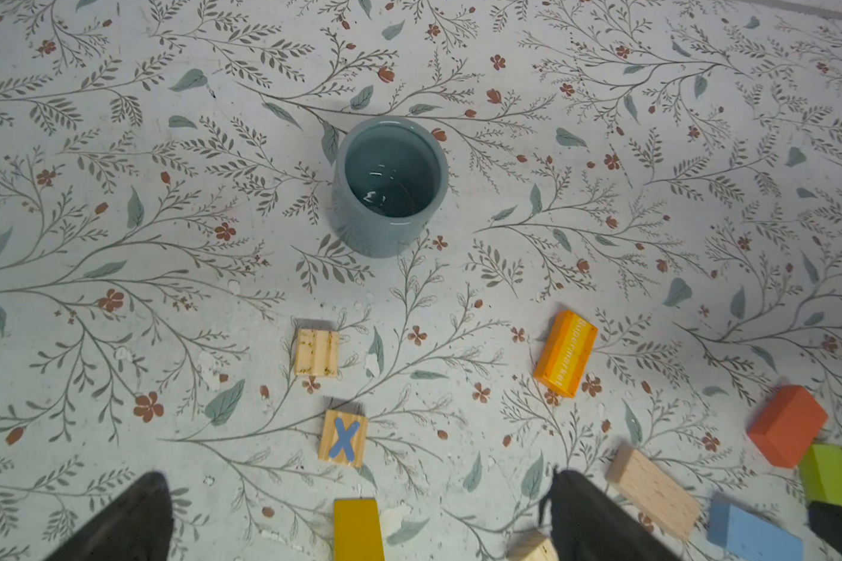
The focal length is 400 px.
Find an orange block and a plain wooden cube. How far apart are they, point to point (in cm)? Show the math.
Orange block: pixel (783, 431), depth: about 32.1 cm
Plain wooden cube: pixel (532, 558), depth: about 26.9 cm
Difference in the image plane: about 22.9 cm
Depth difference = 32.1 - 26.9 = 5.2 cm
Straight-line distance = sqrt(difference in the image plane^2 + depth difference^2) = sqrt(22.9^2 + 5.2^2) = 23.5 cm
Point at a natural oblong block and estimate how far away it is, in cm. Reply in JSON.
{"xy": [636, 476], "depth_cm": 29.4}
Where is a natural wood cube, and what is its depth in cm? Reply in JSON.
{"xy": [317, 345], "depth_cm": 28.8}
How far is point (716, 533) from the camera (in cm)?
30.1
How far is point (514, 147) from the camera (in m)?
0.377
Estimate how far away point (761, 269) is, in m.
0.378
